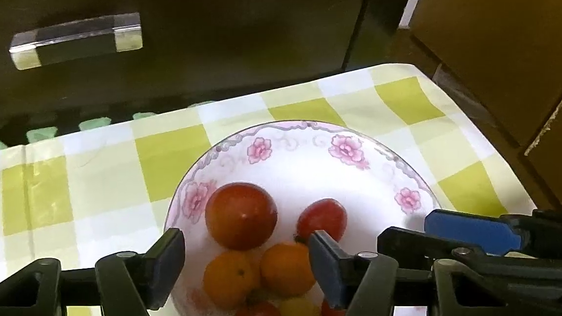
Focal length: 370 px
Ignoring the half of the frame that the shiny bar handle is in, which half remains to look at, right or left?
(A) left
(B) right
Answer: B
From the camera's view, which side of the shiny bar handle faces away from the big red tomato at (242, 222), left or right, so a sideways reach there won't hit the big red tomato at (242, 222)?
(A) left
(B) right
Answer: A
